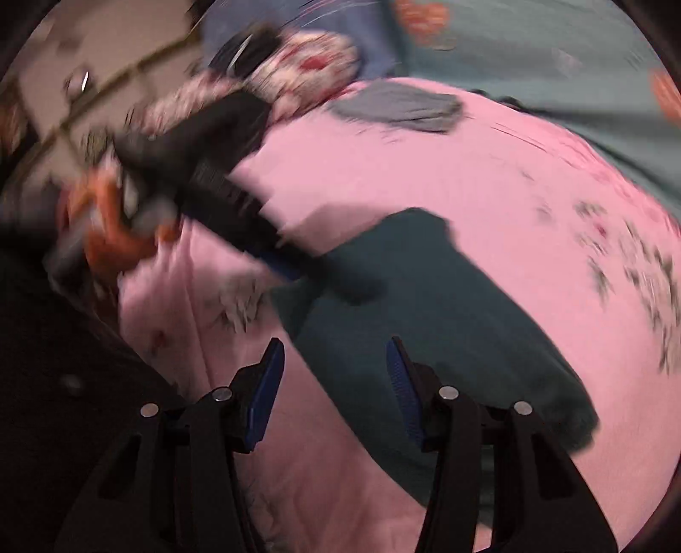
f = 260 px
Q: How far away does the point at (x=390, y=244) sit from the point where this was shot? Reply in plain English.
A: The depth is 0.256 metres.
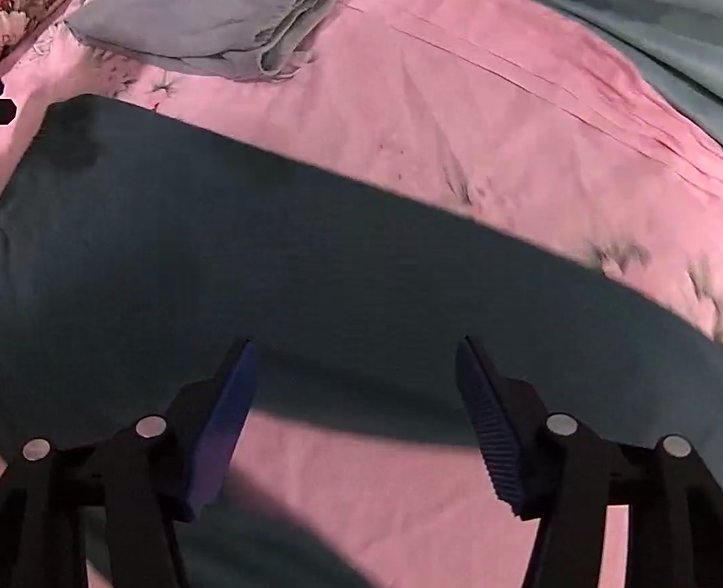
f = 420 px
Q: How far away does the point at (x=413, y=473) sit from the point where this was shot? Reply in plain English.
A: The depth is 0.223 metres.
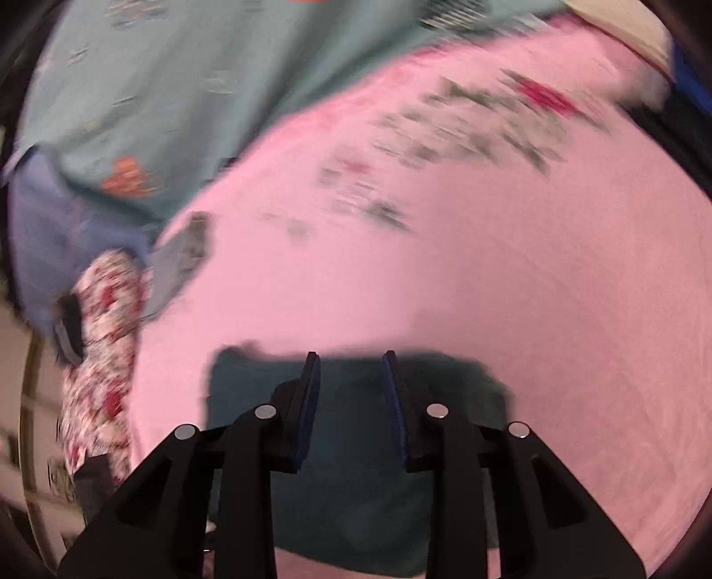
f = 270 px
Q: How far away does the point at (x=458, y=241) sit from the point where this was shot? Reply in plain English.
A: The depth is 0.211 metres.
